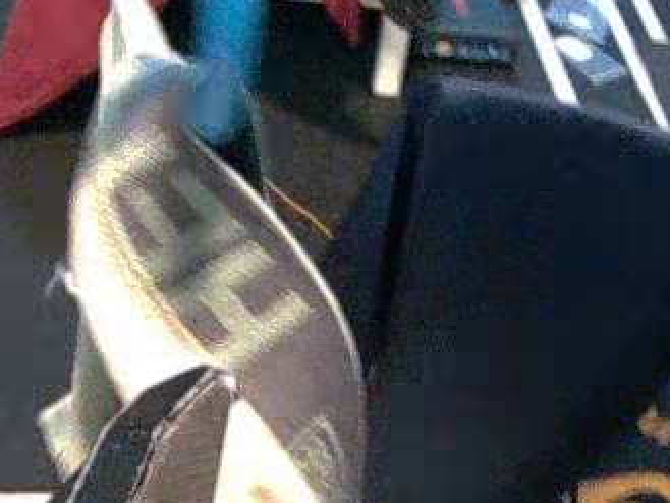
**Question:** When you look at this picture and think about how far things are from the camera, which would you say is nearer, the spot at pixel x=145, y=493 or the spot at pixel x=198, y=375?
**Answer:** The spot at pixel x=145, y=493.

**Question:** how far away is the spot at pixel x=155, y=489 from the camera in this shot
**Answer:** 0.084 metres.

**Question:** I'd like the distance from the camera to the spot at pixel x=161, y=420.
**Answer:** 0.092 metres.

